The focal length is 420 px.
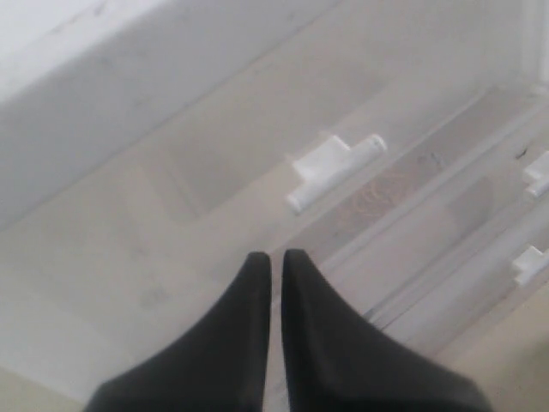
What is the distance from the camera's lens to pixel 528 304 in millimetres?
254

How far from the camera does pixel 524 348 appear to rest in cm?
24.1

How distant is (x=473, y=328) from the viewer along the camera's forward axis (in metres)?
0.26

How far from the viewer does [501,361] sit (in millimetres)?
240

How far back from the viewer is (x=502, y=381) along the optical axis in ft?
0.77

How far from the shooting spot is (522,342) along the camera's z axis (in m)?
0.24
